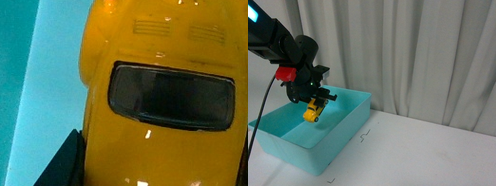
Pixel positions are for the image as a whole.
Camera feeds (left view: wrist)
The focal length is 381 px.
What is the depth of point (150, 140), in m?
0.08
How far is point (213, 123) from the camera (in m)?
0.08
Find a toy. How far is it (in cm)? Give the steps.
Location: (175, 23)
Endpoints: (86, 98), (246, 130)
Apparent size = √((246 - 86)² + (130 - 98)²) = 163 px
Physical size ≈ 3.5 cm
Depth = focal length × physical size / apparent size = 381 × 3.5 / 163 = 8.2 cm
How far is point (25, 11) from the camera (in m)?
0.19
